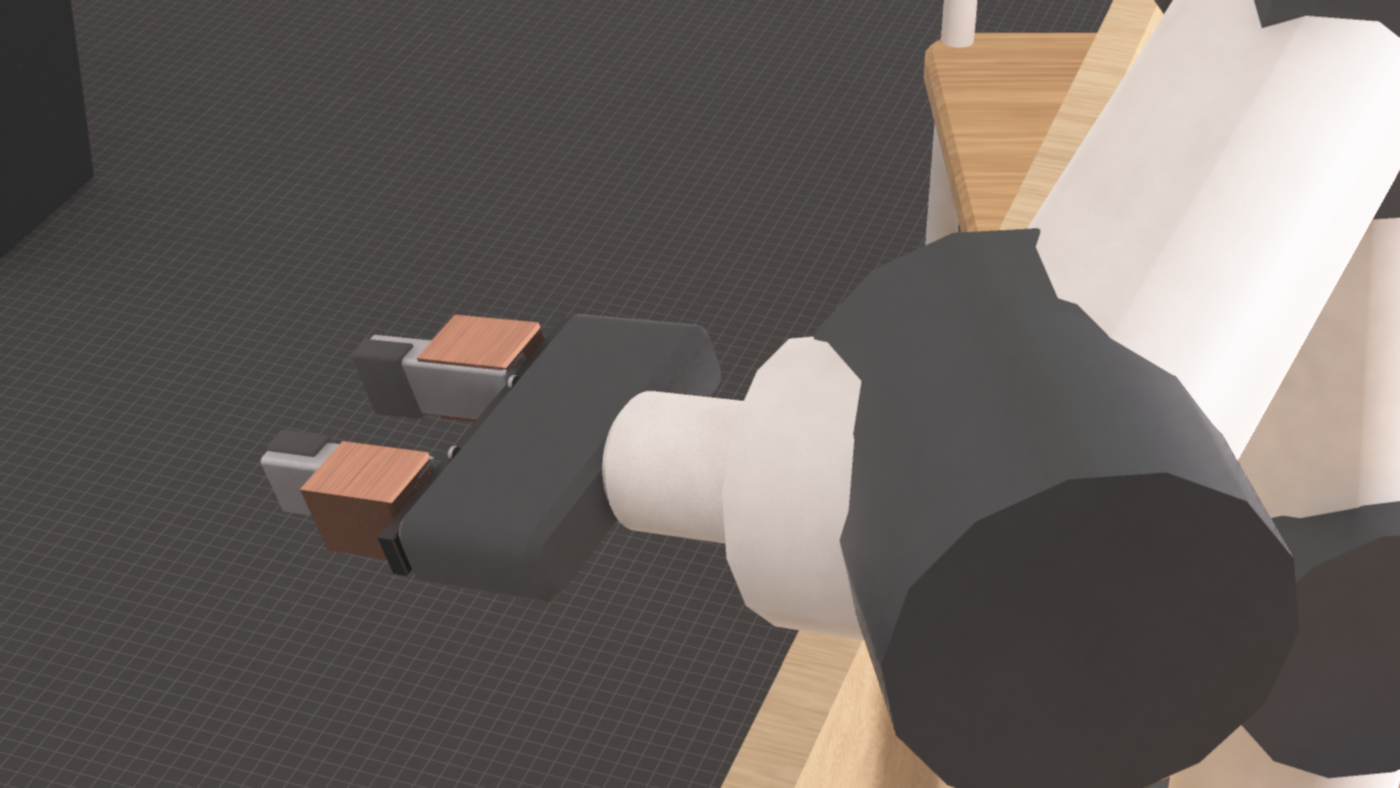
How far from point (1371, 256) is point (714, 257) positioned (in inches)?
79.85

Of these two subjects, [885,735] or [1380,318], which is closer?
[1380,318]

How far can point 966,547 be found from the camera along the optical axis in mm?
597

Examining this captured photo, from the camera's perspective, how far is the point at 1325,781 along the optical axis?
2.928 ft

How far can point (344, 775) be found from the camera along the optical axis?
82.36 inches

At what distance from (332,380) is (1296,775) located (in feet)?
5.854

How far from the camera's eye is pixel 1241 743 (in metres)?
0.896

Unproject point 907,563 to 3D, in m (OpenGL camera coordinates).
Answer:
(0.049, -0.040, -0.606)

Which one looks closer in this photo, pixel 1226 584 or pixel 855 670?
pixel 1226 584

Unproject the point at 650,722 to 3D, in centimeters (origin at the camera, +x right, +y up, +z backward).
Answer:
(-4.2, -27.7, -215.2)

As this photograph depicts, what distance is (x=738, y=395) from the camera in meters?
2.563

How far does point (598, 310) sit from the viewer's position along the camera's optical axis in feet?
8.832

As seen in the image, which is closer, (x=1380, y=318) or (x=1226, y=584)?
(x=1226, y=584)

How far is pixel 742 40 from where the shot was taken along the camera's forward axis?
3.230 metres

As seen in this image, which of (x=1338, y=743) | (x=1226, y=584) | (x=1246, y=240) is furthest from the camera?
(x=1338, y=743)

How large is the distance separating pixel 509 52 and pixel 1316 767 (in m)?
2.434

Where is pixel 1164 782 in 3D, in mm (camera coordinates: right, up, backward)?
(186, -155, -1022)

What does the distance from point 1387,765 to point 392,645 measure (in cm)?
145.5

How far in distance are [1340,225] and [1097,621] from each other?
147 millimetres

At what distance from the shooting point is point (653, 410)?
714mm

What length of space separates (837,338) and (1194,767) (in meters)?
0.317

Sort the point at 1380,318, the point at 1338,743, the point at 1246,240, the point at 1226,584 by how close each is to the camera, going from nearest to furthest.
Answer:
the point at 1226,584
the point at 1246,240
the point at 1380,318
the point at 1338,743

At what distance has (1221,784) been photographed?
35.88 inches
